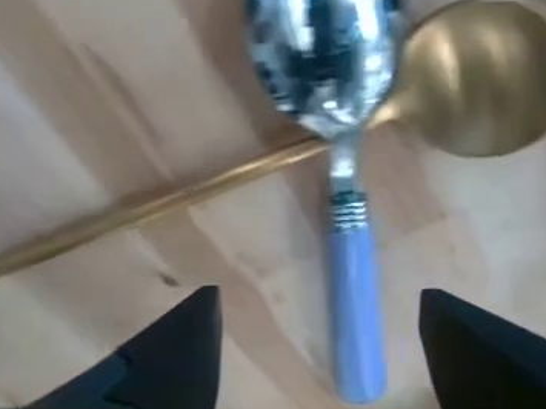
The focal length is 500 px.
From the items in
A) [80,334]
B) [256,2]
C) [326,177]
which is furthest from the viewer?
[80,334]

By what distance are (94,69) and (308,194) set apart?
0.064 meters

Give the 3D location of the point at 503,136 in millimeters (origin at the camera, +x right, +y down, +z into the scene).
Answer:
(59, -18, 126)

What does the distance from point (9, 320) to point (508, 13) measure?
168 millimetres

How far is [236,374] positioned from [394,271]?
0.070 m

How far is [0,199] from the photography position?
138 millimetres

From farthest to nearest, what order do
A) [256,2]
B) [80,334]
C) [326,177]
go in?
[80,334] → [326,177] → [256,2]

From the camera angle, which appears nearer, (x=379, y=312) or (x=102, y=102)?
(x=102, y=102)

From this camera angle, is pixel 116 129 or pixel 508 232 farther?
pixel 508 232

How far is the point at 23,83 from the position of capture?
122 millimetres

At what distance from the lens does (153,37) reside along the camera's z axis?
0.388 ft

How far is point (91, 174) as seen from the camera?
136 mm

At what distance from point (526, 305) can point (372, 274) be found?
0.206 ft

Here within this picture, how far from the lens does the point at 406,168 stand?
14.0cm

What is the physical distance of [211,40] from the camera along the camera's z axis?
119mm

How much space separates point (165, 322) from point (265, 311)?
86 mm

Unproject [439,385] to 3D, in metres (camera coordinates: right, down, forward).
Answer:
(0.031, 0.034, 0.092)

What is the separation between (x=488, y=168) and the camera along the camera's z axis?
0.467 feet

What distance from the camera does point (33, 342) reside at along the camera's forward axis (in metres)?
0.166

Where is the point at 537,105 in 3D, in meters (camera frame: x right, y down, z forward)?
(0.065, -0.024, 0.121)

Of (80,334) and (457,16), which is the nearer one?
(457,16)

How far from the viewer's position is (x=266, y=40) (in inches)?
4.50

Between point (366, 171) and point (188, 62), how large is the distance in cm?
5.6
